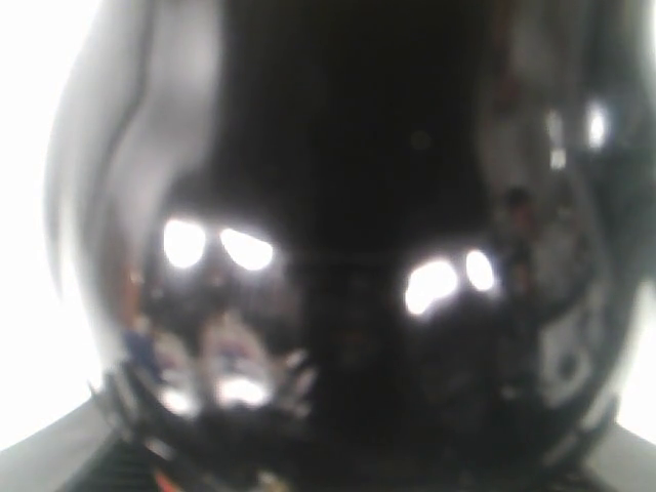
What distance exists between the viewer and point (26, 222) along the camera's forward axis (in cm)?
29.0

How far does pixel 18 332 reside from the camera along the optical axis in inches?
9.21

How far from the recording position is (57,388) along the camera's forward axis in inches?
8.34
